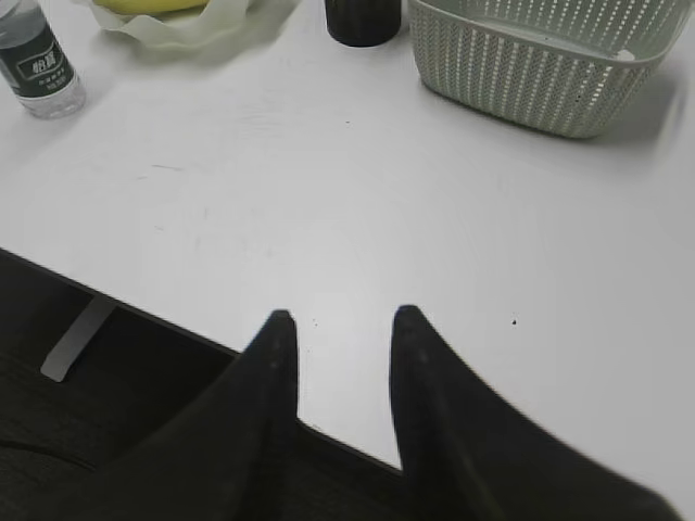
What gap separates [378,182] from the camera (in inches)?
16.86

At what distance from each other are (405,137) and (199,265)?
7.88 inches

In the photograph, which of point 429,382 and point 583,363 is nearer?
point 429,382

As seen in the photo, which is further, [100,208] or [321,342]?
[100,208]

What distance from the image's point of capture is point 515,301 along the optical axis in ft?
1.19

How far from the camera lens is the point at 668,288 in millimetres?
362

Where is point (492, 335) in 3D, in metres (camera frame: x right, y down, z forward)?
(0.093, 0.063, 0.351)

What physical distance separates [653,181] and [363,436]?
0.29 meters

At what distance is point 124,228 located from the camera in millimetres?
420

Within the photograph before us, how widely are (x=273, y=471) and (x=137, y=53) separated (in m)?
0.54

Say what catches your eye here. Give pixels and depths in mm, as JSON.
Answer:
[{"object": "pen holder", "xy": [362, 20], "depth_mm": 505}, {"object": "bottle", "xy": [39, 59], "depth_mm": 451}, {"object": "basket", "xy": [544, 54], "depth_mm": 379}]

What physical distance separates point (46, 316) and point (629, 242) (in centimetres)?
113.9

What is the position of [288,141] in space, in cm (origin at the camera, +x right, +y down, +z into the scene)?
(-5.3, -8.5, 45.9)

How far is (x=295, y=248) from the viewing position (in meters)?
0.40

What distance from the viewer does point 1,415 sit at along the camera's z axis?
3.374ft

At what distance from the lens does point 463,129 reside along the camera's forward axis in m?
0.46

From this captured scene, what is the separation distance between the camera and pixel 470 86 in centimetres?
44.1

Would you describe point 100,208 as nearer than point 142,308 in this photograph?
No
